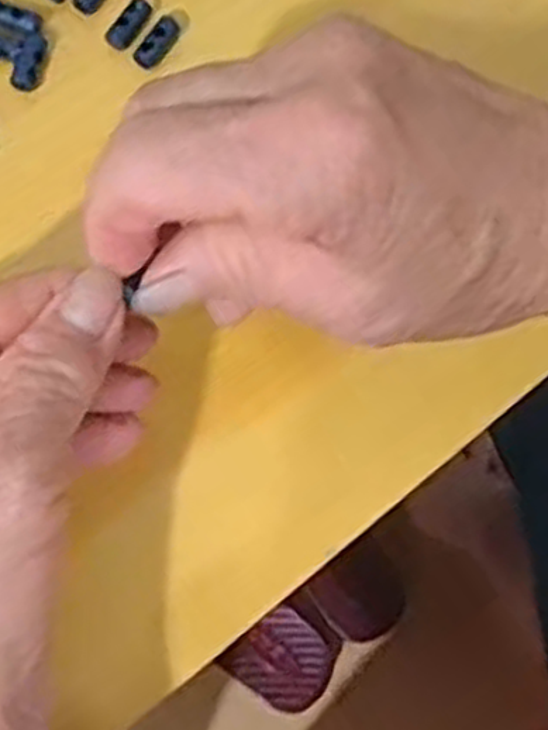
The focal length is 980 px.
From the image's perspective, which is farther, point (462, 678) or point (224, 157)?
point (462, 678)

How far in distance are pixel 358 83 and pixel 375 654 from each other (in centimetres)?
61.6

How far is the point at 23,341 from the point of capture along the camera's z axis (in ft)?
0.744

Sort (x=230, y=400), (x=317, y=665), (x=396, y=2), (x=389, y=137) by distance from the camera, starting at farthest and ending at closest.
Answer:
(x=317, y=665), (x=396, y=2), (x=230, y=400), (x=389, y=137)

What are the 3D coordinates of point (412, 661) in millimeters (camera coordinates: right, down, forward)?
(100, 215, 748)

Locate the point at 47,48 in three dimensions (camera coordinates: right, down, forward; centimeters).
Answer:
(-7.3, -10.2, 30.7)

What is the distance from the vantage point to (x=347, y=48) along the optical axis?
19.5 centimetres

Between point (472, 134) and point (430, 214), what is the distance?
0.82 inches

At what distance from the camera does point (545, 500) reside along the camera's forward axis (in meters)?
0.407

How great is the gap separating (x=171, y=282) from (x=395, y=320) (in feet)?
0.183

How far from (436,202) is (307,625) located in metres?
0.581

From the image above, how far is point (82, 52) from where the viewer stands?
30.8cm

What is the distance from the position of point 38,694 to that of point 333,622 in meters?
0.537

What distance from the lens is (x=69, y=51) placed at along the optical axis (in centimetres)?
30.8

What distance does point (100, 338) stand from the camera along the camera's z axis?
232 millimetres

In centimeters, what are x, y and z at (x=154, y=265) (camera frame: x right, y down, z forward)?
(-2.9, -2.4, 23.6)

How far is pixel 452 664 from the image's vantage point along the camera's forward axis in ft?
2.466

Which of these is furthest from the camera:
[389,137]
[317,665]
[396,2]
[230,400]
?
[317,665]

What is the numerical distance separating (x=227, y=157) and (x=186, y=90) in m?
0.027

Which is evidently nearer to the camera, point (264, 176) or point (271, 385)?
point (264, 176)

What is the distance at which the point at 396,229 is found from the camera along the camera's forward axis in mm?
197

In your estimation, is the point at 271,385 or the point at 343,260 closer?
the point at 343,260

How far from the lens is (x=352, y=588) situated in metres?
0.745
